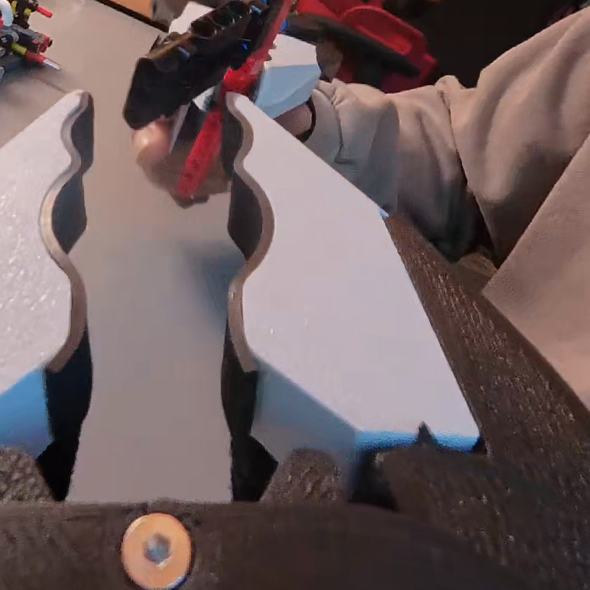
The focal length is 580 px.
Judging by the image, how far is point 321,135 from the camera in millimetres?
386

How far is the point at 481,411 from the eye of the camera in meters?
0.077

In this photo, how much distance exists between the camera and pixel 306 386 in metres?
0.075

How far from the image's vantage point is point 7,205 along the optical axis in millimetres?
87

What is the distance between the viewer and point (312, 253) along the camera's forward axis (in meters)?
0.091

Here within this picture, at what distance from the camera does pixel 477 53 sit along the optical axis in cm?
123.8

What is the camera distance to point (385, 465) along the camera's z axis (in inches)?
2.79

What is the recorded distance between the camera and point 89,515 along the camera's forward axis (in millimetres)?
56

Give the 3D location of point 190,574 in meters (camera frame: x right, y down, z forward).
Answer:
(-0.010, 0.022, 0.056)

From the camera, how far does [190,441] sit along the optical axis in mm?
260
